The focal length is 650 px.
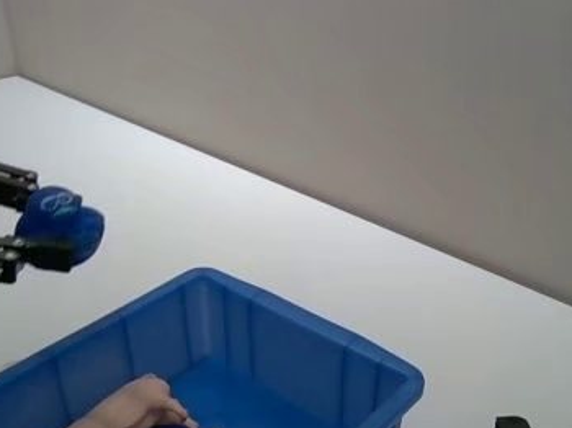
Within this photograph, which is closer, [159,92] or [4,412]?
[4,412]

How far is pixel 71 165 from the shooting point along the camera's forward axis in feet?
2.44

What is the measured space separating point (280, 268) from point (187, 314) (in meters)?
0.15

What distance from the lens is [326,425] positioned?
396mm

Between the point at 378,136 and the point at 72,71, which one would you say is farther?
the point at 72,71

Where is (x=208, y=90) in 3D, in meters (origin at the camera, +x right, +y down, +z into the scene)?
(-0.088, -0.140, 0.766)

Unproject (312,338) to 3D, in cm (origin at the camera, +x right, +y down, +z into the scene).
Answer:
(1.6, 7.5, 37.9)

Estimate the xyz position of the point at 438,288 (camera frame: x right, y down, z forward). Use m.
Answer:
(0.130, 0.063, 0.539)

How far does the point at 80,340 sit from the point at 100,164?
16.20 inches

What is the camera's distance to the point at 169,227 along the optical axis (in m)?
0.63

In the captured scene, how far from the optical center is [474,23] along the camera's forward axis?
0.52 metres

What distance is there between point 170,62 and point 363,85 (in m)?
0.28

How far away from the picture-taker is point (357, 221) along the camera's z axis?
2.101 ft

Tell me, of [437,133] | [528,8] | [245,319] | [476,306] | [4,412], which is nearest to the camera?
[4,412]

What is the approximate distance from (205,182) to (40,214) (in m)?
0.37

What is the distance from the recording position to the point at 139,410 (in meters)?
0.38

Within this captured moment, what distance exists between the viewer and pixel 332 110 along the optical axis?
0.65 metres

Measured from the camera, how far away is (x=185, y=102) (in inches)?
31.64

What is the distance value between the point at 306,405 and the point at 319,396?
0.02 metres

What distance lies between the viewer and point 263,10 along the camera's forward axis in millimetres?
667

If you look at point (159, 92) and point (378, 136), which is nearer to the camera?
point (378, 136)

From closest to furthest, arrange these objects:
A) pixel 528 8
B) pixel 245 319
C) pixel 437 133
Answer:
pixel 245 319, pixel 528 8, pixel 437 133

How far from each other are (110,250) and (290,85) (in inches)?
9.64
